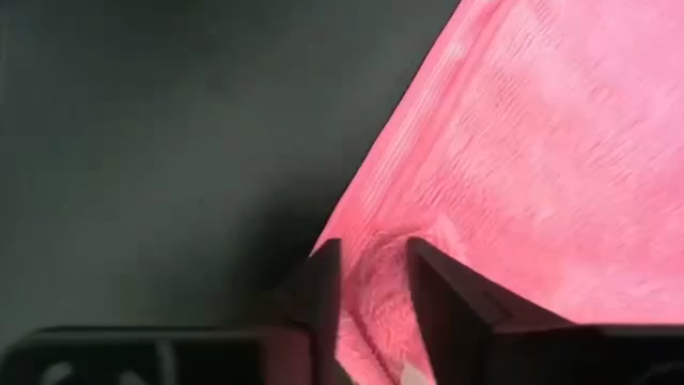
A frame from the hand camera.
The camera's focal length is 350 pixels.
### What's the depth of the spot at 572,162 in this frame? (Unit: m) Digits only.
0.134

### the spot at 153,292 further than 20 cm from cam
No

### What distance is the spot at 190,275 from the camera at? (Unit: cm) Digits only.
12.3

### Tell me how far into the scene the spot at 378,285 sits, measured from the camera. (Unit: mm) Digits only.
124

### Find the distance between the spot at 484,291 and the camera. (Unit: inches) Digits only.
2.7

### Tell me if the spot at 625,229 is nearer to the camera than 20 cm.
Yes

